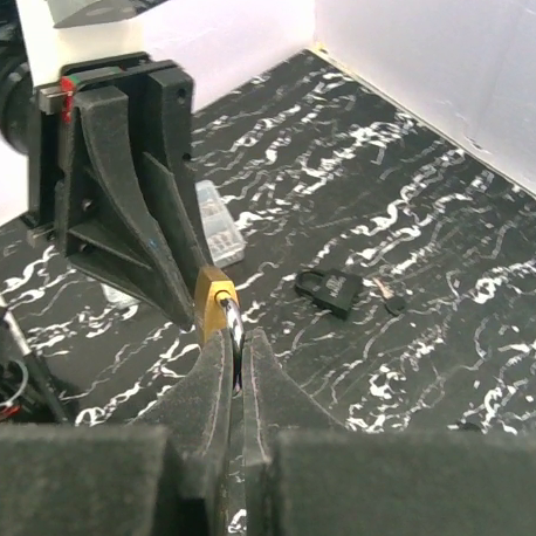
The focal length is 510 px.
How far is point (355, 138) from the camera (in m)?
0.84
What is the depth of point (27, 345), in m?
0.69
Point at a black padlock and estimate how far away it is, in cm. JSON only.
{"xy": [332, 286], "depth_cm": 66.7}
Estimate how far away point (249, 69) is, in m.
0.95
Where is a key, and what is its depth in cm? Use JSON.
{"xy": [394, 303], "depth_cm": 67.1}
